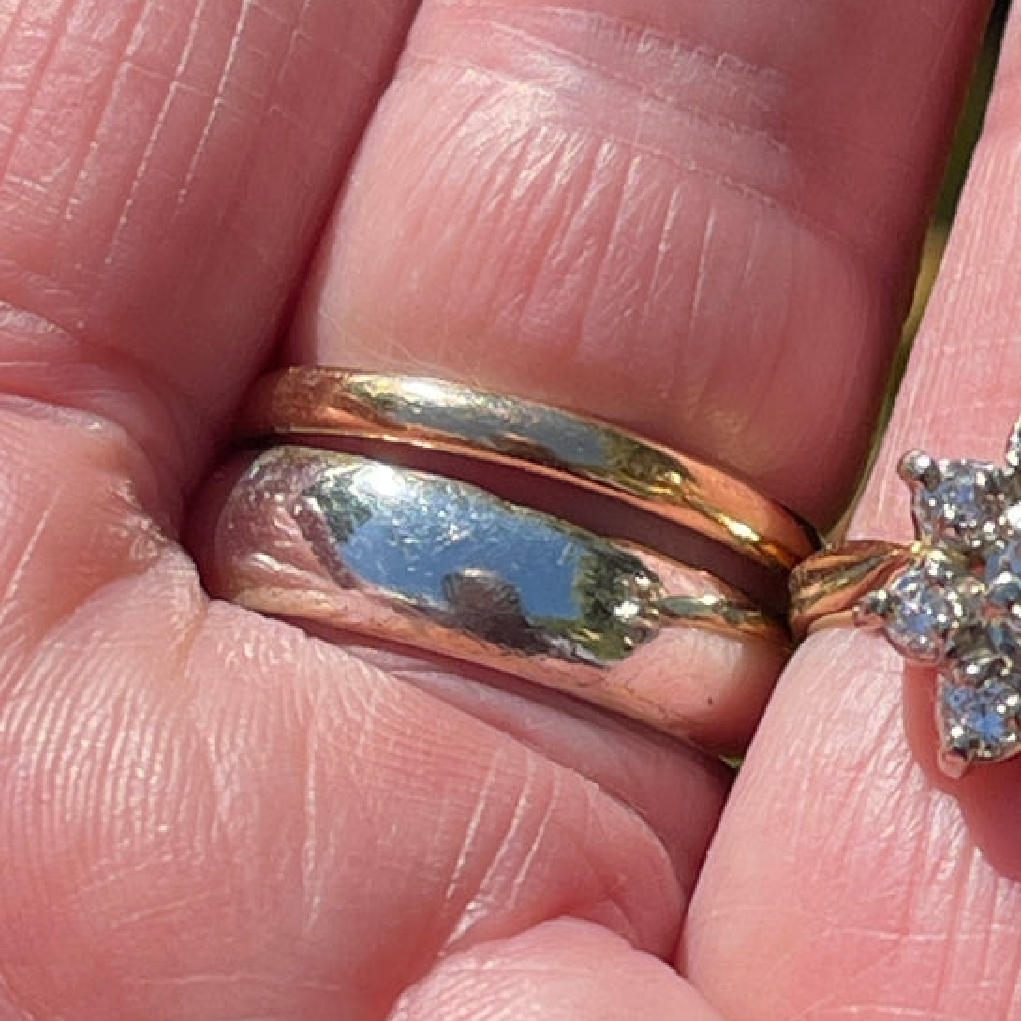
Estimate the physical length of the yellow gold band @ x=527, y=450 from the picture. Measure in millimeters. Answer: 20 millimeters
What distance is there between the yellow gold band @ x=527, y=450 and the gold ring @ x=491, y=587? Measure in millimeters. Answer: 5 millimeters
